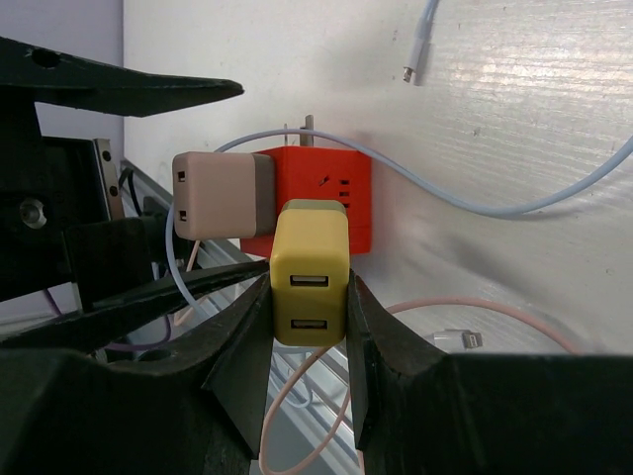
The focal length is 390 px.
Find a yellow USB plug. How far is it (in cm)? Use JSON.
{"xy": [311, 246], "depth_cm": 12.8}
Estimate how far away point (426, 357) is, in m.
0.074
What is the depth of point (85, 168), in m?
0.216
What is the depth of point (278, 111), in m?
0.297
